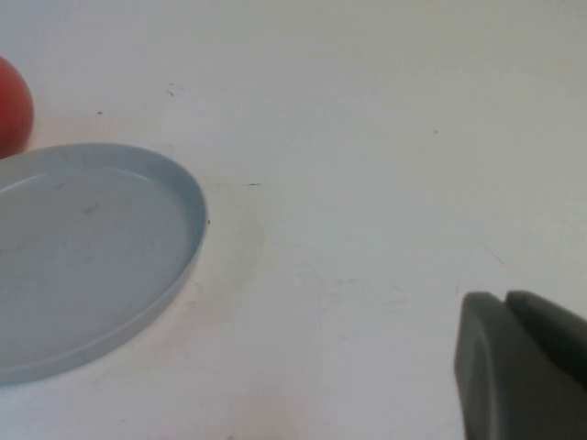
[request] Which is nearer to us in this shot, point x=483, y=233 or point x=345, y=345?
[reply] Point x=345, y=345
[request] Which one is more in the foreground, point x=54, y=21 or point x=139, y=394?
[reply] Point x=139, y=394
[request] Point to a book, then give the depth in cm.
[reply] Not in view
